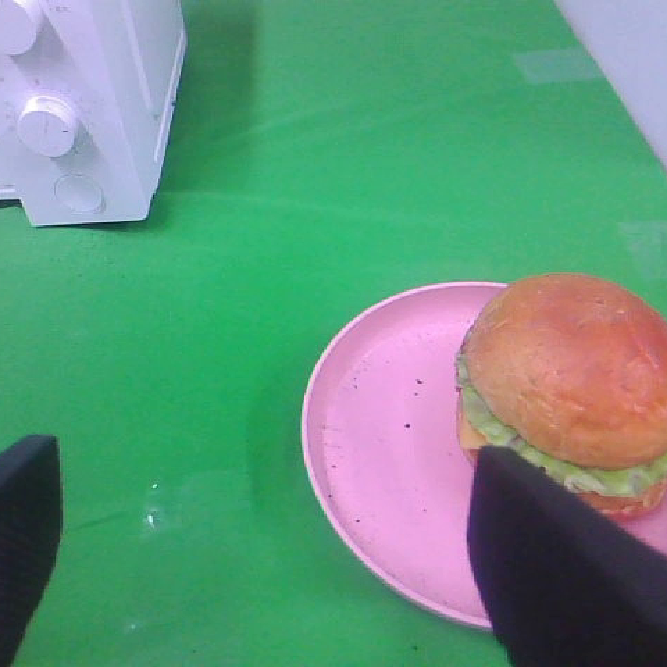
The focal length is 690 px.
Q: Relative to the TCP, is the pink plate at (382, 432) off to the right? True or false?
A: True
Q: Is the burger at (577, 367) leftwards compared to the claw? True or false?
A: False
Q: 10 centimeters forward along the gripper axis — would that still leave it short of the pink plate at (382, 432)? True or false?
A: True
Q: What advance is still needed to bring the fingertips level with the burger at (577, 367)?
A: About 178 millimeters
